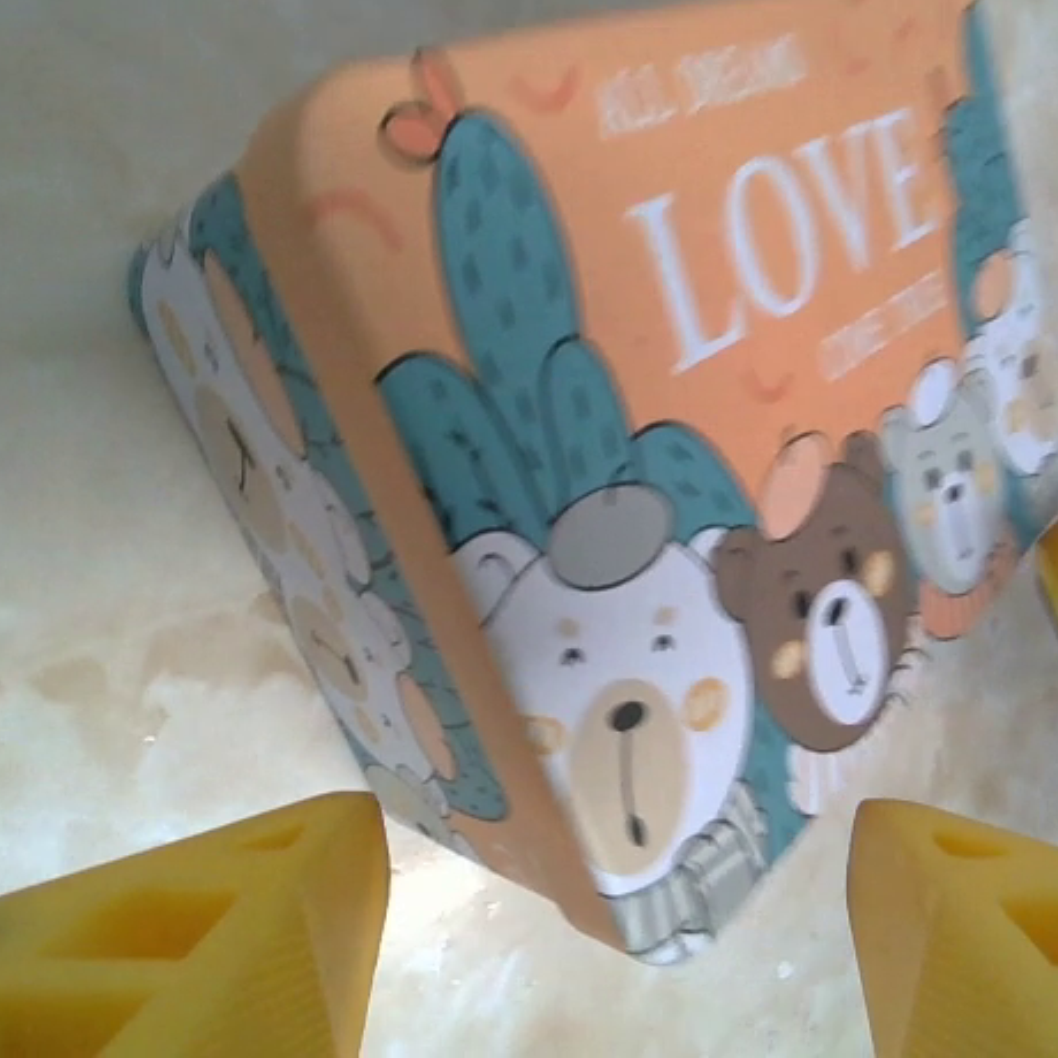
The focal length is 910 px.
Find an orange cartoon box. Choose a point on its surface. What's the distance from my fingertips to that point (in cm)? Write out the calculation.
Where the fingertips would meet: at (618, 843), depth: about 9.4 cm
Orange cartoon box: at (603, 350), depth: about 12.2 cm
Forward = object depth - fingertip depth = 12.2 - 9.4 = 2.8 cm
Right of the fingertips: about -0.2 cm
Down from the fingertips: about -5.6 cm
Straight-line distance = sqrt(forward^2 + right^2 + down^2) = sqrt(2.8^2 + (-0.2)^2 + (-5.6)^2) = 6.3 cm
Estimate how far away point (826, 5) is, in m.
0.157
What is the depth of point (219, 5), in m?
0.159
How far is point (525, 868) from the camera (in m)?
0.138
